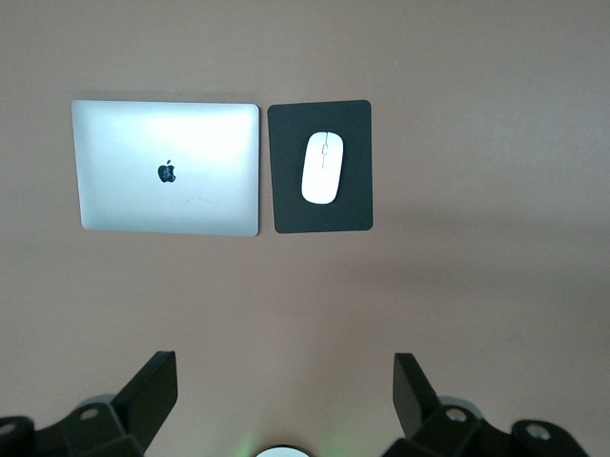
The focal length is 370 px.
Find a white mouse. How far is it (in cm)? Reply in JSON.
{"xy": [325, 147], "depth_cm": 58.1}
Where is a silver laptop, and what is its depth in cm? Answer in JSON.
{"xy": [164, 167], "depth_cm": 60.1}
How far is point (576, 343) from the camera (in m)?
0.646
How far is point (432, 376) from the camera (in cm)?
66.7
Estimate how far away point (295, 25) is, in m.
0.561
